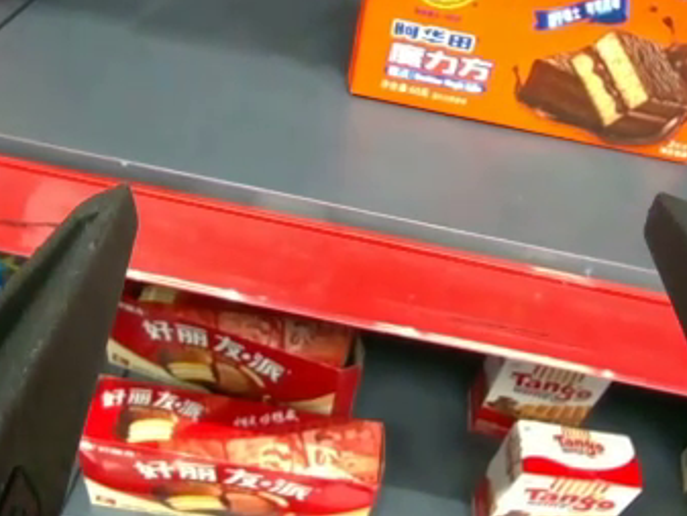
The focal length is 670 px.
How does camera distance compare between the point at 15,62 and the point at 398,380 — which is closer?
the point at 15,62

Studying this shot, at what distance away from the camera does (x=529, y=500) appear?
54.0 cm

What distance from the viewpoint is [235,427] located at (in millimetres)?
528

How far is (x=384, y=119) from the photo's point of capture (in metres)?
0.334

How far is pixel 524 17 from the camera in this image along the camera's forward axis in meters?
0.304

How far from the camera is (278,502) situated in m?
0.544

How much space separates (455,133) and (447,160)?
0.078 feet

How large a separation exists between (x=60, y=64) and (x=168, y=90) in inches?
2.25

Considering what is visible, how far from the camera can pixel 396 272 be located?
28.1 cm

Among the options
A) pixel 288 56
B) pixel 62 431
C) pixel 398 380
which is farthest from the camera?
pixel 398 380

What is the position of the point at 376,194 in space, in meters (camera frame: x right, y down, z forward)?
(0.014, -0.028, 0.291)

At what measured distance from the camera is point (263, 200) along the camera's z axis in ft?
0.938

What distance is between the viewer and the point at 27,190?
28.4 cm

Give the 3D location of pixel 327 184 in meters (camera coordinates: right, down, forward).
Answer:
(-0.007, -0.033, 0.293)

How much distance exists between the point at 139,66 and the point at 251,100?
0.204ft

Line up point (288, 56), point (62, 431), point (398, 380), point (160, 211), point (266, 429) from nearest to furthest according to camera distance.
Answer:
1. point (62, 431)
2. point (160, 211)
3. point (288, 56)
4. point (266, 429)
5. point (398, 380)

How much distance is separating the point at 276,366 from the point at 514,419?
0.234 meters

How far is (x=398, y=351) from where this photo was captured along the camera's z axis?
0.708 metres

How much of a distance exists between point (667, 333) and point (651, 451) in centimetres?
46.7

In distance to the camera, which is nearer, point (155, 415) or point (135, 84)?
point (135, 84)

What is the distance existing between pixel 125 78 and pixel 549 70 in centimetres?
20.8

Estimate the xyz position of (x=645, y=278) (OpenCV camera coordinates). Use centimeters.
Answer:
(12.5, 0.8, 27.7)

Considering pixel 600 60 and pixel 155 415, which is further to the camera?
pixel 155 415
